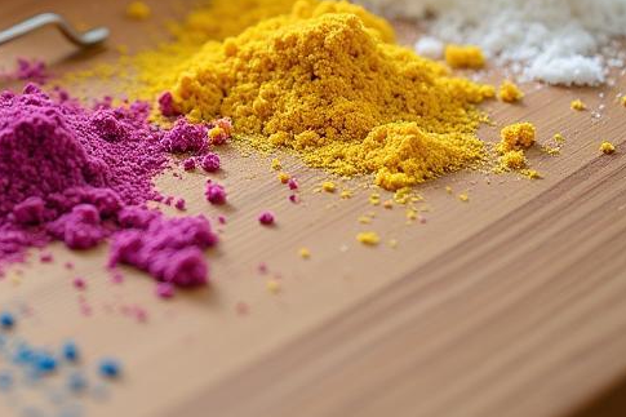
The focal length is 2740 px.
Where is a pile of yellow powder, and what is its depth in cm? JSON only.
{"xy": [315, 85], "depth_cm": 45.9}
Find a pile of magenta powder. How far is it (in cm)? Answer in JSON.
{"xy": [21, 187], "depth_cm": 43.8}
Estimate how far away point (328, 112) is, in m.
0.455
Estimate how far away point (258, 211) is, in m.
0.437
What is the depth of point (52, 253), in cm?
42.7
